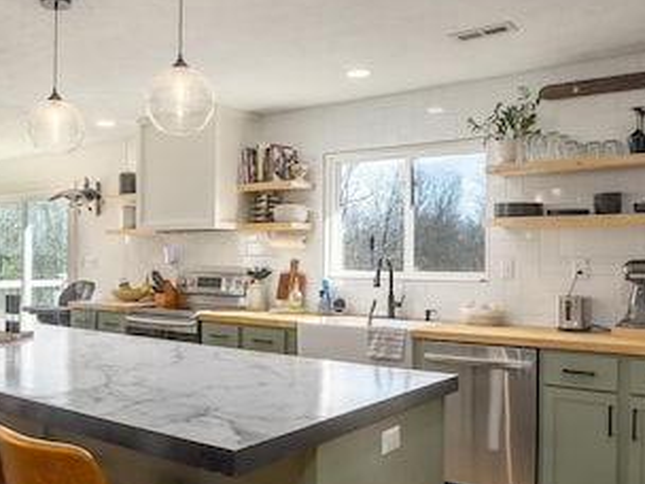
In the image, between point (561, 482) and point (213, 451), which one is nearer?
point (213, 451)

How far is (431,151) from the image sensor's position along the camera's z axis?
482cm

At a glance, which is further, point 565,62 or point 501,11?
point 565,62

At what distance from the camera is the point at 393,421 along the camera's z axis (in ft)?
7.01

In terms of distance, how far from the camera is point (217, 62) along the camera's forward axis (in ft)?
13.4

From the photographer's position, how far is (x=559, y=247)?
4278mm

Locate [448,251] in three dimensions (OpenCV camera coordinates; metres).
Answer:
(0.80, 0.08, 4.74)

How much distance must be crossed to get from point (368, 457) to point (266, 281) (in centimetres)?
351

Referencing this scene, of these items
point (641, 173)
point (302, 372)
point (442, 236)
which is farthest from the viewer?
point (442, 236)

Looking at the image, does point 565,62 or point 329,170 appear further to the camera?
point 329,170

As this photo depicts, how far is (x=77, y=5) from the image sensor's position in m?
3.21

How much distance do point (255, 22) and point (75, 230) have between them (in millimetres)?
4186

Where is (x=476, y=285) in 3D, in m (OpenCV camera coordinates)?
(0.94, 0.28, 4.56)

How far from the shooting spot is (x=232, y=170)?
5279mm

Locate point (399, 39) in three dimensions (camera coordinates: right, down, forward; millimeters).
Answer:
(370, -988, 3773)

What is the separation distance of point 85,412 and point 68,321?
4384mm

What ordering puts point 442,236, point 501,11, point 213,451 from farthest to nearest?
point 442,236 > point 501,11 > point 213,451

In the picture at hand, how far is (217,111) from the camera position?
5.17 meters

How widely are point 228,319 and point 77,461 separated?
130 inches

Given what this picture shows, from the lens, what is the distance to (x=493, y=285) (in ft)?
14.8

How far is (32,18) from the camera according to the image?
3351mm

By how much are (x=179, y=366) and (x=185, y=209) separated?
2.92m

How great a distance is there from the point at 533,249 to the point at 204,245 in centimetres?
260
